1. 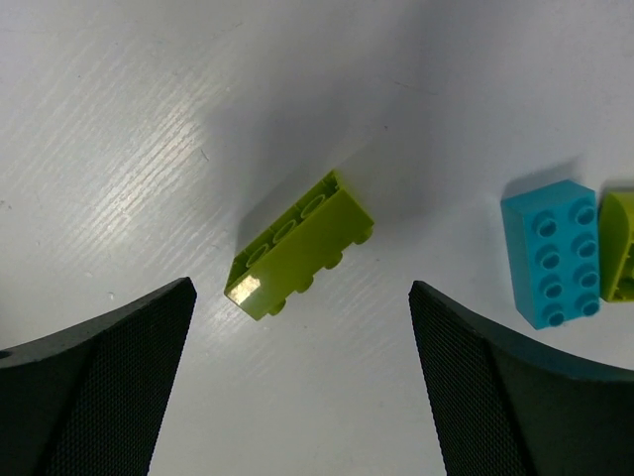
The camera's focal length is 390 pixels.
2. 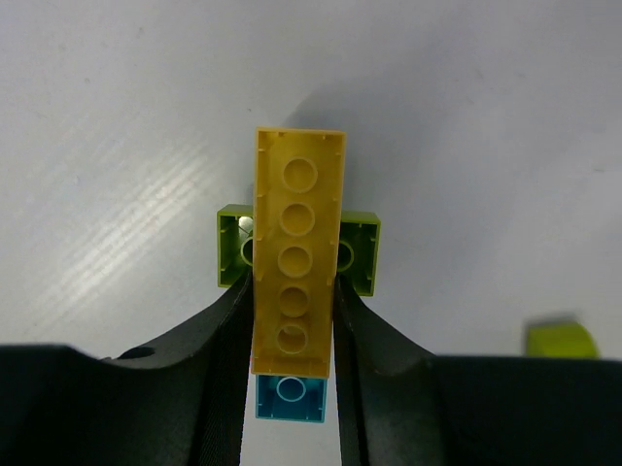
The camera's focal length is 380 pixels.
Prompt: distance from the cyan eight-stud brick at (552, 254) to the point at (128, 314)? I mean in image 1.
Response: approx 6.3 inches

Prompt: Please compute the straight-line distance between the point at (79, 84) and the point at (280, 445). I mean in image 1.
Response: Best guess: 8.3 inches.

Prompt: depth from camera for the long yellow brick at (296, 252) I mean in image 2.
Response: I'd estimate 5.3 inches.

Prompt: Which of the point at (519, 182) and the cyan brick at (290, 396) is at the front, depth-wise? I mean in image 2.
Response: Going with the cyan brick at (290, 396).

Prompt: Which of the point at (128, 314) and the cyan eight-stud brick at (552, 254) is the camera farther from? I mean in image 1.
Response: The cyan eight-stud brick at (552, 254) is further.

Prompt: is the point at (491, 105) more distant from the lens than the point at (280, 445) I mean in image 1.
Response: no

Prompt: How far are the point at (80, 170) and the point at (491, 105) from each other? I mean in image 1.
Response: roughly 6.7 inches

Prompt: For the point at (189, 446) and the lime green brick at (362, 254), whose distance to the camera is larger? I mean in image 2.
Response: The lime green brick at (362, 254) is more distant.

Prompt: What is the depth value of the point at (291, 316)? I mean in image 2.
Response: 5.6 inches, roughly.

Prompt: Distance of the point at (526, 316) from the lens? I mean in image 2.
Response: The camera is 8.3 inches from the point at (526, 316).

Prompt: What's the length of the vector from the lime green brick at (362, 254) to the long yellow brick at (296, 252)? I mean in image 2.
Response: Straight line: 1.2 inches.

